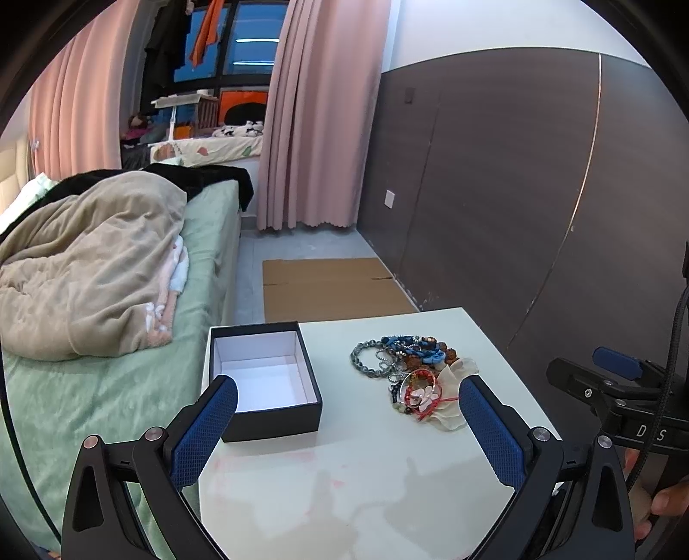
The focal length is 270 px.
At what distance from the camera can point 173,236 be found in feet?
1.646

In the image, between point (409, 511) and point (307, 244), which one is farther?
point (307, 244)

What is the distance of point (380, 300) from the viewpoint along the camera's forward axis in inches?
48.70

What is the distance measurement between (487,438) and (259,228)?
1.693 m

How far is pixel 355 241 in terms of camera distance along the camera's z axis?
1747mm

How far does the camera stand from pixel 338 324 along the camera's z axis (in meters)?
0.401

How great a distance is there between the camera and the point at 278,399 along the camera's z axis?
279mm

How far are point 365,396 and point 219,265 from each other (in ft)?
1.610

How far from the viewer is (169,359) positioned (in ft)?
0.964

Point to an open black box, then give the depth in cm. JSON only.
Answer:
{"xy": [265, 379], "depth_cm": 29.7}

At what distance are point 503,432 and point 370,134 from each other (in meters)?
1.845

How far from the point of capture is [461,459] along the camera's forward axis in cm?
23.7

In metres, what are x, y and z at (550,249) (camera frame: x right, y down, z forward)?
(0.551, -0.134, 0.550)

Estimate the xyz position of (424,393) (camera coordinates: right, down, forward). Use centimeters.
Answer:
(9.6, 11.6, 30.3)

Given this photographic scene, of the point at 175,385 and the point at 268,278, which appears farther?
the point at 268,278

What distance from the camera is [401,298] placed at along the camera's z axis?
126.6 centimetres

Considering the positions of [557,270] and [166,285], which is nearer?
[166,285]

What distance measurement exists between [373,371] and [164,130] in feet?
7.576
